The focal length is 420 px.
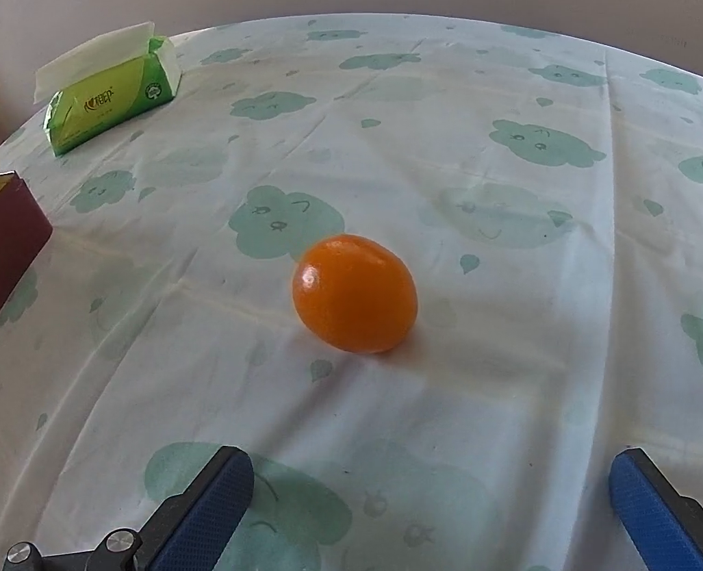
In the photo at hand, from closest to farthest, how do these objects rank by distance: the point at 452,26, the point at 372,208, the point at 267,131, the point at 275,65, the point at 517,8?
the point at 372,208 → the point at 267,131 → the point at 275,65 → the point at 452,26 → the point at 517,8

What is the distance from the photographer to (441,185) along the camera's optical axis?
0.625 ft

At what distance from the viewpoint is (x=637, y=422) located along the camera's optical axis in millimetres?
103

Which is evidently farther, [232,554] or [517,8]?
[517,8]

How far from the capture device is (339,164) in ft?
0.697

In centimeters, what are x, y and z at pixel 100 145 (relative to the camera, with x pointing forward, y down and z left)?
(31.4, -12.7, 22.8)

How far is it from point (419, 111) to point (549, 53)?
188 mm

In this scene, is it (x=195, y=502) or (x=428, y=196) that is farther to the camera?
(x=428, y=196)

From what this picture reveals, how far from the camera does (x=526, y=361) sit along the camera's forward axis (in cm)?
12.4

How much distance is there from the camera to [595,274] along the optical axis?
0.468 ft

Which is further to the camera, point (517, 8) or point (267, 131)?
point (517, 8)

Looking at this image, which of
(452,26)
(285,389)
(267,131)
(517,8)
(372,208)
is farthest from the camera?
(517,8)

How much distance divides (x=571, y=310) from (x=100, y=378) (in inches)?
7.26

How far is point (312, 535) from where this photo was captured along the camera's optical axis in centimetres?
10.0

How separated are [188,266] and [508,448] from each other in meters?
0.149

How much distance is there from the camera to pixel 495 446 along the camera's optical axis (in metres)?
0.109

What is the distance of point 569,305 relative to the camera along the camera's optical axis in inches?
5.35

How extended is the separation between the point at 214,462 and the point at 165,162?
21.9 centimetres

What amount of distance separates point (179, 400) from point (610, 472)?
141mm

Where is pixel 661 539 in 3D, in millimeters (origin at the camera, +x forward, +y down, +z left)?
(60, 55, -65)

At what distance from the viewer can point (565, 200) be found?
17.4cm

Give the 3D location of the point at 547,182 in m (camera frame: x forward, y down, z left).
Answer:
(0.184, -0.052, -0.092)

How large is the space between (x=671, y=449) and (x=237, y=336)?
0.153 meters
